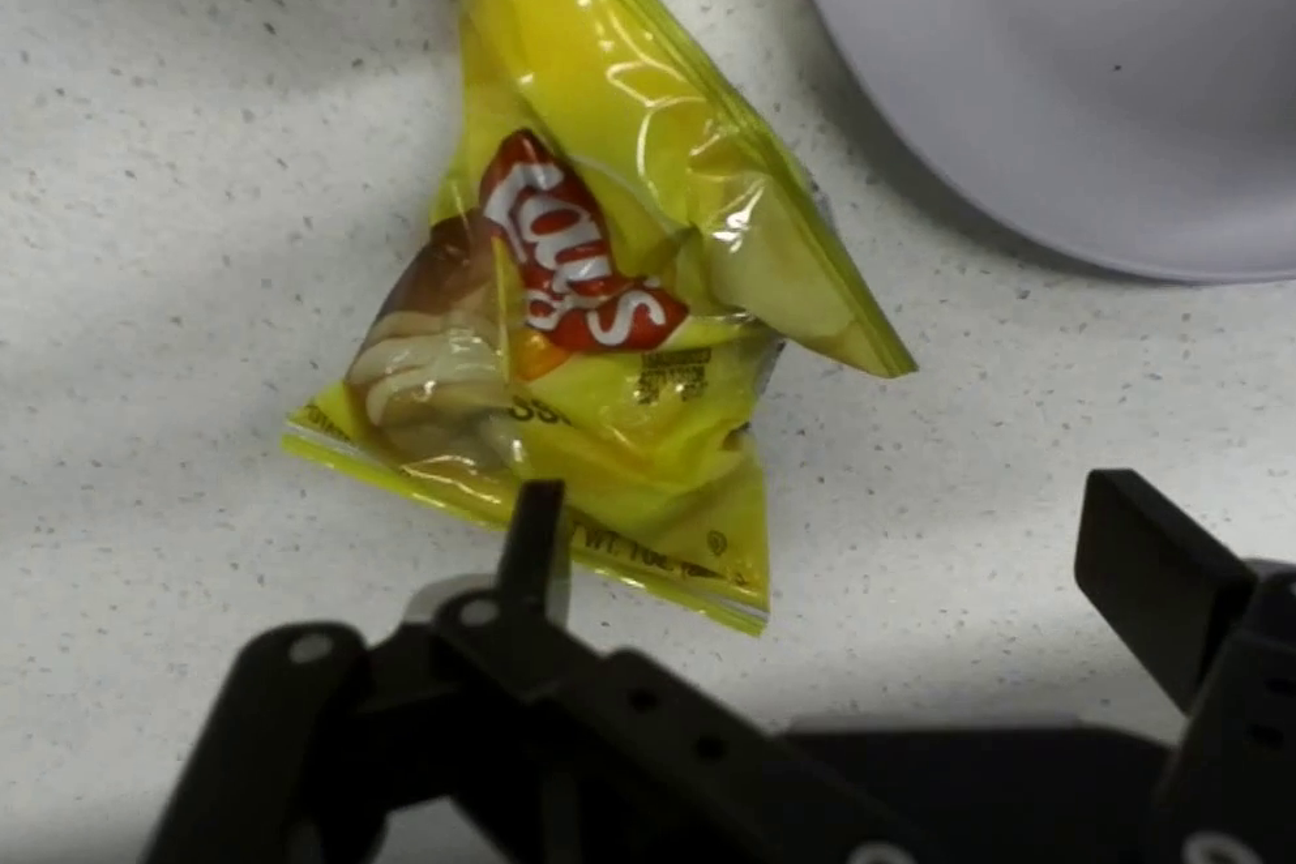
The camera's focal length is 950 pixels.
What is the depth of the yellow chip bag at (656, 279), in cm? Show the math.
True size ~ 11.4 cm
Endpoints: (439, 194), (897, 374)
Size in pixels = sqrt((897 - 439)**2 + (374 - 194)**2) = 492 px
Depth = focal length * true size / size in pixels = 950 * 11.4 / 492 = 22.0 cm
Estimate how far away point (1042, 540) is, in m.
0.311
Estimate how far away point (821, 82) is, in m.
0.230
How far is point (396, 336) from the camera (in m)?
0.220
